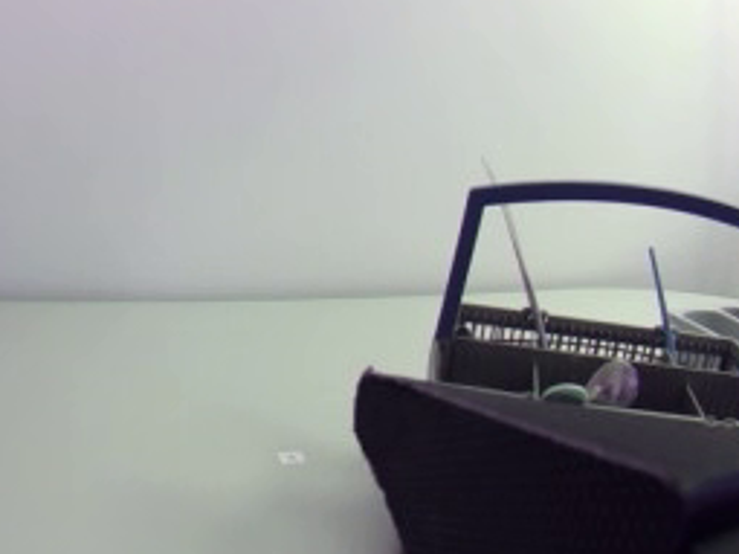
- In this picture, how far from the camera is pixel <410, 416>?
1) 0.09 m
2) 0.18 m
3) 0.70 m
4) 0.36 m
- 1
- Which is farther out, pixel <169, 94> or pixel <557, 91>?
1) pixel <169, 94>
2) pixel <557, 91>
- 2
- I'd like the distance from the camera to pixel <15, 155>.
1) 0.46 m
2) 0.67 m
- 2
